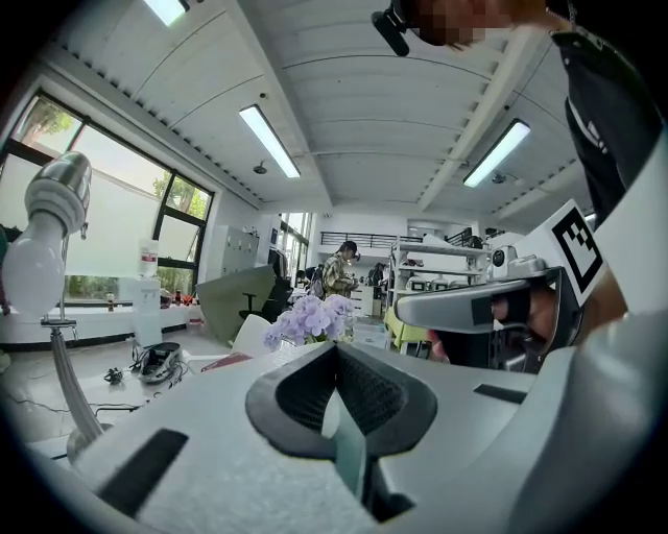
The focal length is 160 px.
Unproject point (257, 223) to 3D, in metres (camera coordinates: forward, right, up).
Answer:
(3.637, -1.916, 1.044)

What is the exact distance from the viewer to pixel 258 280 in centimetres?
289.1

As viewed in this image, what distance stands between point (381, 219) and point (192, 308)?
6.28m

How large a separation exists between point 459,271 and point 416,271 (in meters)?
0.80

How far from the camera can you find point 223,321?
1.86 m

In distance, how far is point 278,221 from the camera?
14.644ft

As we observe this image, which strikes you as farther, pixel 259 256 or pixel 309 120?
pixel 259 256

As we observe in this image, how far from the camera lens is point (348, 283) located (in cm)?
164.0

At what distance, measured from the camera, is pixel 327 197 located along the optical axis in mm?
2924

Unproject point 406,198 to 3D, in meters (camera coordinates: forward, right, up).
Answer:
(2.918, 1.478, 1.369)

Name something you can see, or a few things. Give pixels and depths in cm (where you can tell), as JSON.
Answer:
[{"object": "tray", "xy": [346, 447]}, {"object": "blooms", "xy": [311, 316], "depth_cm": 23.5}]

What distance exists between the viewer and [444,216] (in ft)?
9.51

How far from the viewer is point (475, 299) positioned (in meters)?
0.08

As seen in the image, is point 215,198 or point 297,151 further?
point 215,198

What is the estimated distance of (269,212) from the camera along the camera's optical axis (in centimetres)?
355.6

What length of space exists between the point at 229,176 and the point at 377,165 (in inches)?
104.96

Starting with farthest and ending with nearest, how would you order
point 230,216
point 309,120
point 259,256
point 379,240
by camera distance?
point 379,240
point 259,256
point 230,216
point 309,120

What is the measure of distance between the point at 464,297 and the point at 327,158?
8.311 feet
